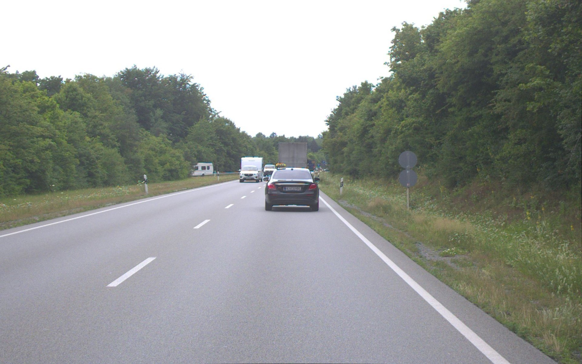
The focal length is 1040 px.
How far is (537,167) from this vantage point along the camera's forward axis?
3239cm

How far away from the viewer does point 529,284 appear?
43.9ft

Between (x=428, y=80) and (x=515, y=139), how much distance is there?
14.3 metres

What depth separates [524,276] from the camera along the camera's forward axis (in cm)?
1466

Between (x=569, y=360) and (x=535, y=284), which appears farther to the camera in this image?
(x=535, y=284)

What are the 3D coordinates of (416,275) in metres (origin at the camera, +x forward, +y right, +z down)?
(14.48, 1.77, 1.34)

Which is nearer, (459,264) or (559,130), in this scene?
(459,264)

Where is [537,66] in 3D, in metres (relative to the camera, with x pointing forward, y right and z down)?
(26.32, 6.30, -2.80)

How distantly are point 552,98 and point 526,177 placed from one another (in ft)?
20.8

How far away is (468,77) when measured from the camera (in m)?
36.0

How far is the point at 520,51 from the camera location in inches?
1235

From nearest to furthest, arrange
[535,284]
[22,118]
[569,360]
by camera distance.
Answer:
[569,360] < [535,284] < [22,118]

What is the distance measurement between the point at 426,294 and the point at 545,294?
1.54m

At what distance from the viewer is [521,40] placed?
101ft

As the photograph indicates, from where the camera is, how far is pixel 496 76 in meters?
32.3

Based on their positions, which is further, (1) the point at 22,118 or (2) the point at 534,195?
(1) the point at 22,118

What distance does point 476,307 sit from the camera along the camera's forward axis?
11216 millimetres

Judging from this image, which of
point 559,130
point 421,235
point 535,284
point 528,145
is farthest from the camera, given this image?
point 528,145

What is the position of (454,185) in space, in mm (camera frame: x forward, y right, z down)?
(46291, 7380, 312)

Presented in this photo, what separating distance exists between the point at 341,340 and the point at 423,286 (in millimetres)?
4159

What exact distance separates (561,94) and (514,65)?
4.91 metres

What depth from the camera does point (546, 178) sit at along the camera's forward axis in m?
31.9

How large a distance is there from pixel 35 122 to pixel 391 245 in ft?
170
